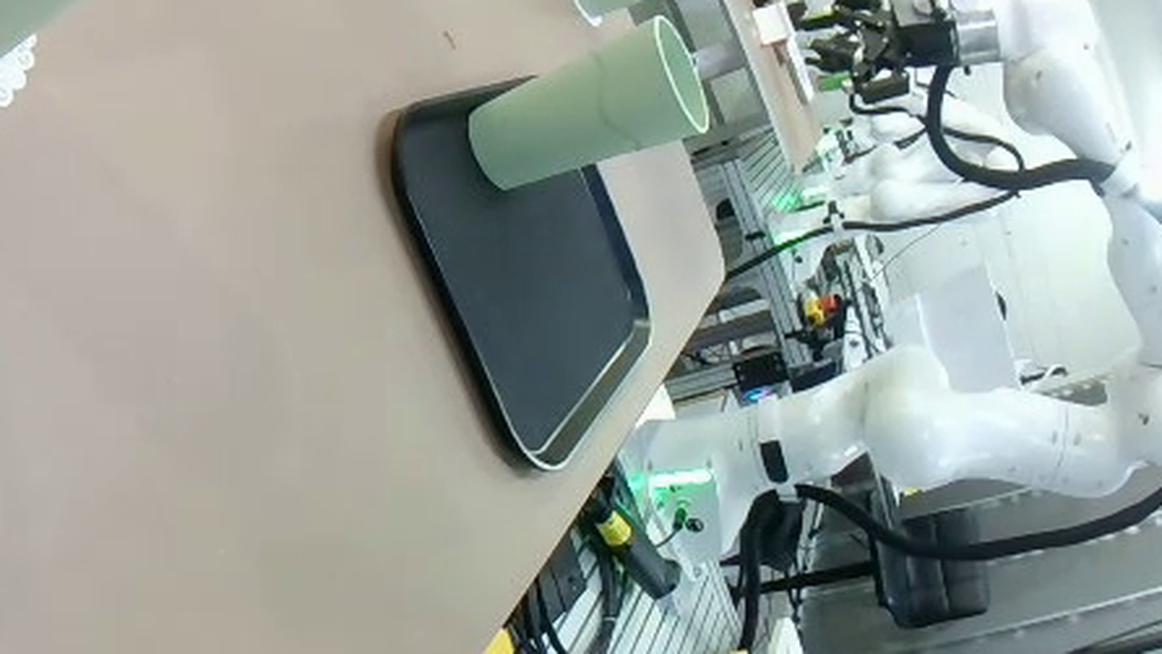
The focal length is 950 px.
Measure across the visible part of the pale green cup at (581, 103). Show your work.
Physical size ≈ 6.9 cm
Edge pixels: (564, 67), (608, 158)
Apparent size = sqrt((608 - 564)^2 + (158 - 67)^2) = 101 px
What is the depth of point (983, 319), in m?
2.431
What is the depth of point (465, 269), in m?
0.618
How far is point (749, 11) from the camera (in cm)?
234.3
